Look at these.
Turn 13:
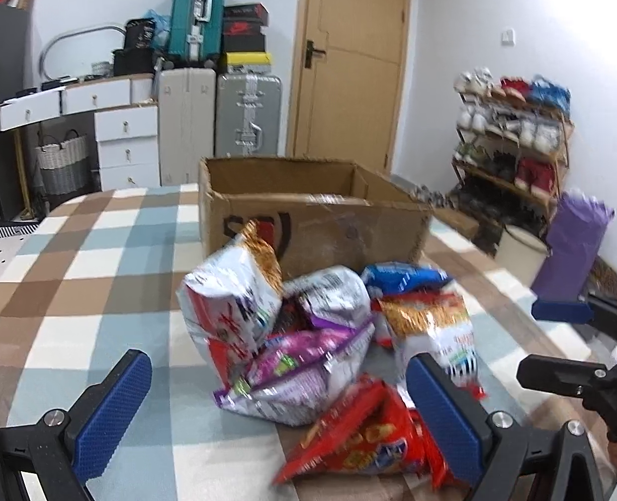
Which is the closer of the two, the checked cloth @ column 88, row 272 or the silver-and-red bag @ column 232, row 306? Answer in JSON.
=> {"result": "silver-and-red bag"}
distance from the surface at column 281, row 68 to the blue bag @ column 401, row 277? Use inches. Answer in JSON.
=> {"result_in": 98.8}
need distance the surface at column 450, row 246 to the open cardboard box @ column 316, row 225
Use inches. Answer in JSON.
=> {"result_in": 12.2}
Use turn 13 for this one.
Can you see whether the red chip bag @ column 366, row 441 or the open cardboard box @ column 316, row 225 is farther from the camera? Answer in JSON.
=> {"result": "open cardboard box"}
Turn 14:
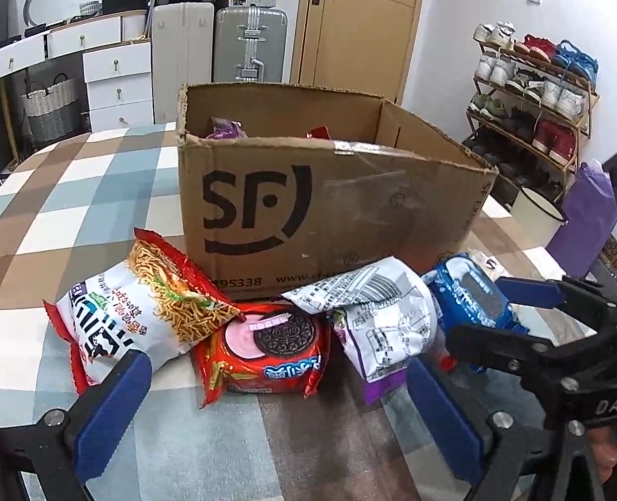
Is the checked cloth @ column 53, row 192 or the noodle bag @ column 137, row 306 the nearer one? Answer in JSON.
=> {"result": "noodle bag"}
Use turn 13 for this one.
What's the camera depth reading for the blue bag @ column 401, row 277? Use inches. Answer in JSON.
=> {"result_in": 8.7}
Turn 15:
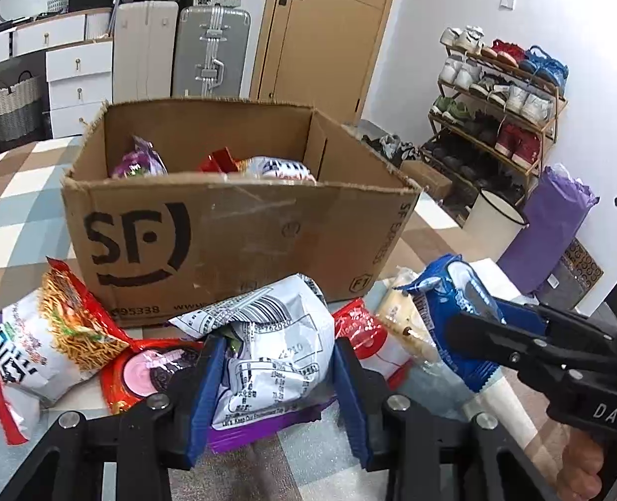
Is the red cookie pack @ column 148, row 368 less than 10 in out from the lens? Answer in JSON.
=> {"result": true}
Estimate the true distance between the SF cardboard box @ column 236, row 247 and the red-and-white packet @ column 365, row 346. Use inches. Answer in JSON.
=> {"result_in": 3.8}
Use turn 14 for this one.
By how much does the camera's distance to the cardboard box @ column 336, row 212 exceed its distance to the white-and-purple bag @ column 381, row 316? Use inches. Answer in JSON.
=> {"result_in": 1.1}
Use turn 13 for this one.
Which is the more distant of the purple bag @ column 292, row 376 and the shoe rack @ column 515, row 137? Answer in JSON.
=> {"result": "shoe rack"}
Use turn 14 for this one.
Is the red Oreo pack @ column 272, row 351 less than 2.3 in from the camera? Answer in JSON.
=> {"result": false}
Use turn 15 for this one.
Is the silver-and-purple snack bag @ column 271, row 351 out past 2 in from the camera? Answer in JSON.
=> {"result": true}
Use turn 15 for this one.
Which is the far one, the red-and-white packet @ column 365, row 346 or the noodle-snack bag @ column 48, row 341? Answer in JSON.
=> {"result": "red-and-white packet"}
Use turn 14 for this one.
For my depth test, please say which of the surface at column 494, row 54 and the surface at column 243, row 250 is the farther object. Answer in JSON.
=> {"result": "surface at column 494, row 54"}
